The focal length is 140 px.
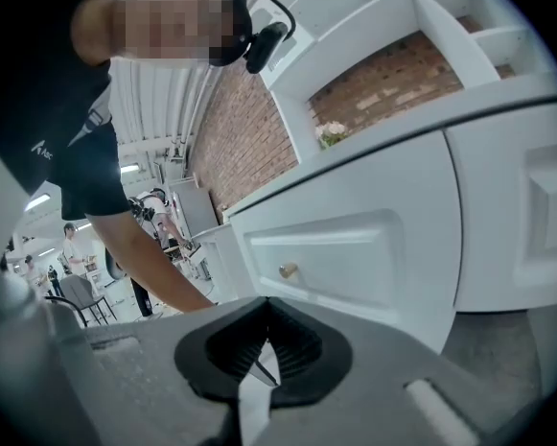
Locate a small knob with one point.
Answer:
(290, 269)

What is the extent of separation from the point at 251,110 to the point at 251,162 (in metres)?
0.48

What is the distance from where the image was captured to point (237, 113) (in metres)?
1.23

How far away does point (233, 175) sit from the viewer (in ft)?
5.38

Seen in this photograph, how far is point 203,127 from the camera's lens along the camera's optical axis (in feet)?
6.21

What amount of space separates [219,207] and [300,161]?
1.73 m

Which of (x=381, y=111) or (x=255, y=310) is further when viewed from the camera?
(x=381, y=111)

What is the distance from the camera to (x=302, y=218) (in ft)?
0.57

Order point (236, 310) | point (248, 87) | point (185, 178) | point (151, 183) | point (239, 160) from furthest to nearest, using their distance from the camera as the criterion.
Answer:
point (151, 183) > point (185, 178) > point (239, 160) > point (248, 87) > point (236, 310)

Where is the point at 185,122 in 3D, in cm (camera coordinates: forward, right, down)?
(173.5, -146.4, -160.4)

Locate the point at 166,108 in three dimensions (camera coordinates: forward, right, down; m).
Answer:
(1.604, -1.854, -1.911)

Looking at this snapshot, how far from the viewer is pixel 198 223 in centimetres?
215.6

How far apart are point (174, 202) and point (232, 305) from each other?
280.2 cm

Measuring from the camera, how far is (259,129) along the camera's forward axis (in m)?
1.10

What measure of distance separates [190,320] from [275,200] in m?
0.17

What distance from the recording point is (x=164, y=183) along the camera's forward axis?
3.49 m

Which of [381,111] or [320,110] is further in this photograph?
[320,110]

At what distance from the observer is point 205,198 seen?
2301mm
